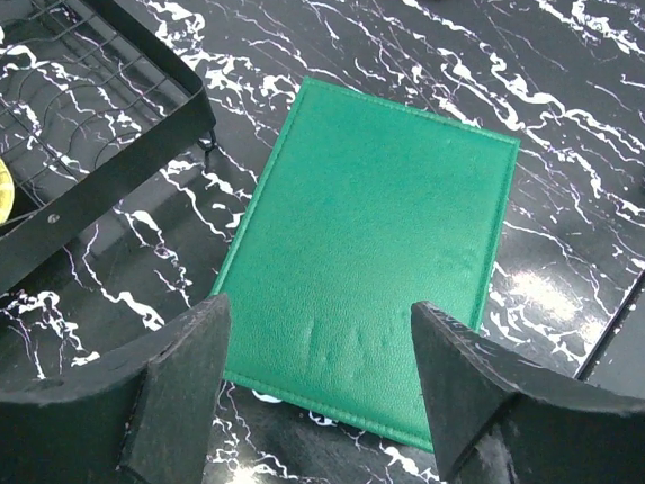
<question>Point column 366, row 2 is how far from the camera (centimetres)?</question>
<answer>48.8 centimetres</answer>
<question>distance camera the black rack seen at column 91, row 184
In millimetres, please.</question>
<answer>326 millimetres</answer>
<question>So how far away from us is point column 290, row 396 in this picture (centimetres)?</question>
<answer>25.9 centimetres</answer>
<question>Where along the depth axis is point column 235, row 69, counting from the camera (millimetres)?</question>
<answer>449 millimetres</answer>
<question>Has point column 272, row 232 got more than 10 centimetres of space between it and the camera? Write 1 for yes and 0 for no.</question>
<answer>1</answer>
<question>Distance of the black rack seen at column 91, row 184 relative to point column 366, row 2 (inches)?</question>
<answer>13.8 inches</answer>
